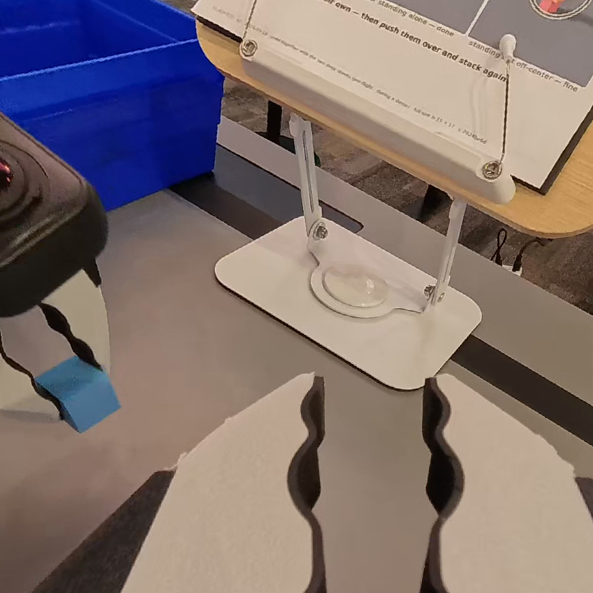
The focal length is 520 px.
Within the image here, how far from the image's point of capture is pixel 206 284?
499 mm

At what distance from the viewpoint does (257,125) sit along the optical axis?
102.00 inches

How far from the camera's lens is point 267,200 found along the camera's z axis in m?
0.628

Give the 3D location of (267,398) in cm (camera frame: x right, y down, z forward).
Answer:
(-0.6, 2.3, 11.4)

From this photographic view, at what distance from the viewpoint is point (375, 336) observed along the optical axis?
0.462 m

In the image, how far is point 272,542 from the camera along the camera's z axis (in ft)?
0.241

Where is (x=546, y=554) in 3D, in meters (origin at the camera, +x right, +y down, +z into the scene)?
(0.037, 0.038, 0.066)

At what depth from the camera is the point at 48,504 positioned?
31.4 cm

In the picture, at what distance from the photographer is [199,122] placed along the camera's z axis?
603 millimetres

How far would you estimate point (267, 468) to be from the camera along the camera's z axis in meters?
0.090

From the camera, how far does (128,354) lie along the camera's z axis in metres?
0.420
